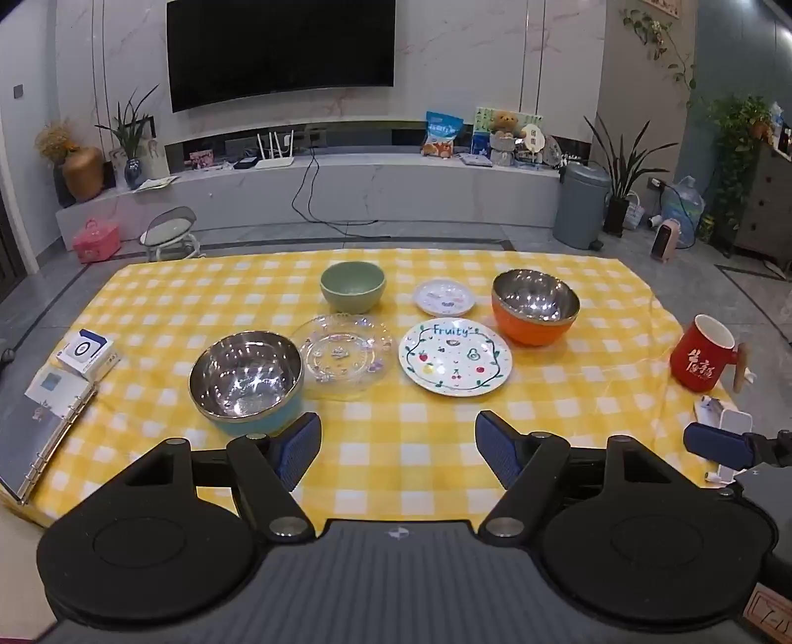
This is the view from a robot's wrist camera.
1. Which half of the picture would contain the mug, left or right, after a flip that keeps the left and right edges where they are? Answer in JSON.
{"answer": "right"}
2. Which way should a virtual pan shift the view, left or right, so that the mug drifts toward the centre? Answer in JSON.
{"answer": "right"}
